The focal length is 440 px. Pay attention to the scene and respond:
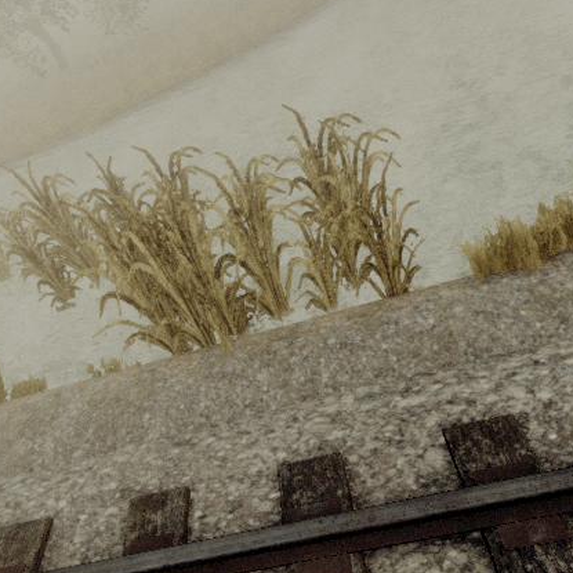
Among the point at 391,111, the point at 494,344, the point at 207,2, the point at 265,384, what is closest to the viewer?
the point at 494,344

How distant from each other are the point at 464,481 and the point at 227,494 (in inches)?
53.6

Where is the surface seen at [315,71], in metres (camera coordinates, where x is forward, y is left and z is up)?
(11.81, -0.71, 5.43)

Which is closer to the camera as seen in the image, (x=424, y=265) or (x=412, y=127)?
(x=424, y=265)

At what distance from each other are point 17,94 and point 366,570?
24.7 m

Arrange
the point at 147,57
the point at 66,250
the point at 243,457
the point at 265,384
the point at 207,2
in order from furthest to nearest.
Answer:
1. the point at 207,2
2. the point at 147,57
3. the point at 66,250
4. the point at 265,384
5. the point at 243,457

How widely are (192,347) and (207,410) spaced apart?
1.91 metres

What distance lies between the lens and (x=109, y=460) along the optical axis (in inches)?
124

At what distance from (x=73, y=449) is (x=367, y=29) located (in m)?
13.5

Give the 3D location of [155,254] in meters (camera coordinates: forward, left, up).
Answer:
(4.12, 1.23, 0.28)

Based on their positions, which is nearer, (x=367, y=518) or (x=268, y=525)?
(x=367, y=518)

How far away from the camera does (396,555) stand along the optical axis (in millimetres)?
2122

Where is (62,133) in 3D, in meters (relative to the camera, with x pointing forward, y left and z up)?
(14.54, 7.29, 4.91)

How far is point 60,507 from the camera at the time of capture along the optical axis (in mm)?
2859

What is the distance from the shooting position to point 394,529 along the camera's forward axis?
2.14 meters

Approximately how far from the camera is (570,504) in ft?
6.68

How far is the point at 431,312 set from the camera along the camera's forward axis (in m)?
3.51

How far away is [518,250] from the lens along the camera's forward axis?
12.1 feet

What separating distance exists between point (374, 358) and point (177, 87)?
13.8 metres

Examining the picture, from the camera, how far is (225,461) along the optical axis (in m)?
2.79

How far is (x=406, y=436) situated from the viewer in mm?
2593

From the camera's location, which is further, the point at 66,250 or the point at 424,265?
the point at 66,250

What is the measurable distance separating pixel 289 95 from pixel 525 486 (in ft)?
34.7
